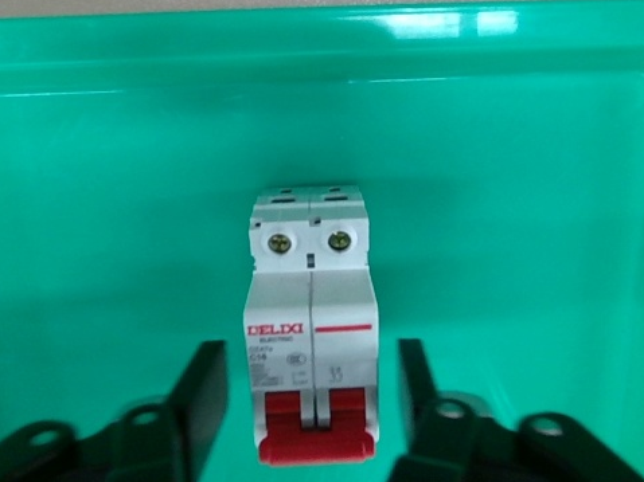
Going by the picture from the wrist, should the gripper shift up or shift down to point at the circuit breaker at pixel (309, 317)?
[A] up
[B] down
A
Is the green tray at pixel (558, 160) leftward or rightward of the gripper?
[A] left
[B] right
B
How far should the end effector advance along its axis to be level with the green tray at pixel (558, 160)?
[A] 1 cm
[B] 2 cm
[C] 4 cm
C
In the picture from the camera on the wrist, what's the up/down difference between the green tray at pixel (558, 160) and the gripper's direction line?
[A] up by 6 cm
[B] down by 6 cm
A
